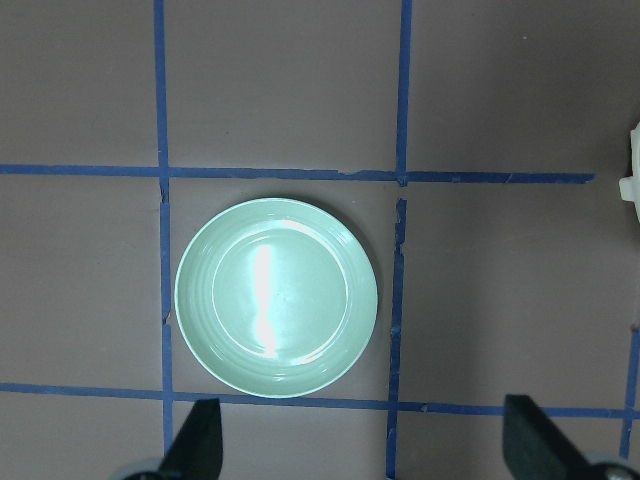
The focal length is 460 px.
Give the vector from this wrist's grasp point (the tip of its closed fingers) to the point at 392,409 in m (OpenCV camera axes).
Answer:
(0.061, 0.124, 0.335)

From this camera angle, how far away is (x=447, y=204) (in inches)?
18.33

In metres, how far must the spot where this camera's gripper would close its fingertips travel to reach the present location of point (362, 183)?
0.329

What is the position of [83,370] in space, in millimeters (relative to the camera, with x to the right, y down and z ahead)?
(-266, 145, 510)

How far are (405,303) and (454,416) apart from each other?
0.442 ft

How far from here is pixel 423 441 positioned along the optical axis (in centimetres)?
49.9

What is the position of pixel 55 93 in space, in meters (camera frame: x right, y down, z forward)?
(-0.276, -0.150, 0.473)

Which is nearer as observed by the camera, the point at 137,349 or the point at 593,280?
the point at 593,280

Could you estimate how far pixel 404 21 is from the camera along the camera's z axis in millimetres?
445

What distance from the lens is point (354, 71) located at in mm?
454

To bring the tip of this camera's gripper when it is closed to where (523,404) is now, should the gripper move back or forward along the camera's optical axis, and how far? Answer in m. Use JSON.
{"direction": "back", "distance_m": 0.022}

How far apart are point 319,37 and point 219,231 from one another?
216mm

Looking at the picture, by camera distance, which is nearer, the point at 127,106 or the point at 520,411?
the point at 520,411

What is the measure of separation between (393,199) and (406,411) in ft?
0.746

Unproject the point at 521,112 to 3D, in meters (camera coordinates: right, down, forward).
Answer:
(0.192, -0.123, 0.450)

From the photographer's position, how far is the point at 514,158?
45.6 cm

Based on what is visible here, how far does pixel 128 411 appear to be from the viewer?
513 millimetres

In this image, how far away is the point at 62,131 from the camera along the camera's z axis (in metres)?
0.478

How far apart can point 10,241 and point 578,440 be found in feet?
2.112

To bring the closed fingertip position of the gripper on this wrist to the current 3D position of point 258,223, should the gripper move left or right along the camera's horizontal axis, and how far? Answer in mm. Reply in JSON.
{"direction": "left", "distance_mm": 79}

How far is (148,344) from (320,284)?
200 mm

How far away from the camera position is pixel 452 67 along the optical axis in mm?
448

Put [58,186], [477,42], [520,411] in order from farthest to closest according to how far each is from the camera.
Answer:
[58,186] > [477,42] > [520,411]

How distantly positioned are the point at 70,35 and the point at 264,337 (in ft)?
1.200

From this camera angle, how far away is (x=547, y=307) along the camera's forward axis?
0.473 metres

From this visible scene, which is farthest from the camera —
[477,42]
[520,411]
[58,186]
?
[58,186]
